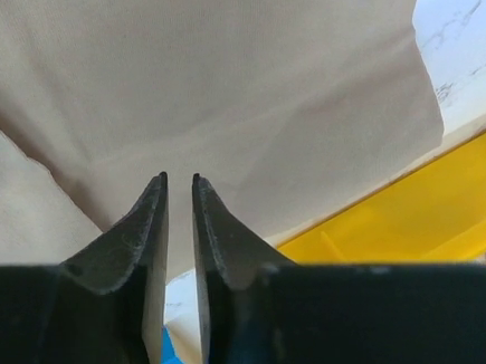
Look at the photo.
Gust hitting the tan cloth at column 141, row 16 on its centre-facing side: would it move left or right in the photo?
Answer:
left
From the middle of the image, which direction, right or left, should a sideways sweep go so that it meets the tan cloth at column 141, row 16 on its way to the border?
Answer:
left
